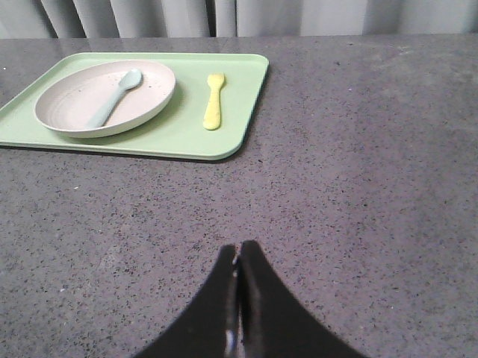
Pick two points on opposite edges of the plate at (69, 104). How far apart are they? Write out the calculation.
Real size: about 19.1 cm
Edges: (36, 117), (175, 82)
Size in the image = sqrt((175 - 36)^2 + (117 - 82)^2) = 143 px
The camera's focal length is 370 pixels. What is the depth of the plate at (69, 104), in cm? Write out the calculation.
Depth = focal length * real size / size in the image = 370 * 19.1 / 143 = 49.4 cm
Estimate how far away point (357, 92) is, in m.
0.515
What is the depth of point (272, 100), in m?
0.520
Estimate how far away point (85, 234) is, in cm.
36.5
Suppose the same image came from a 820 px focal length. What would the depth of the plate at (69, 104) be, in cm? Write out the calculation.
Depth = focal length * real size / size in the image = 820 * 19.1 / 143 = 109.5 cm
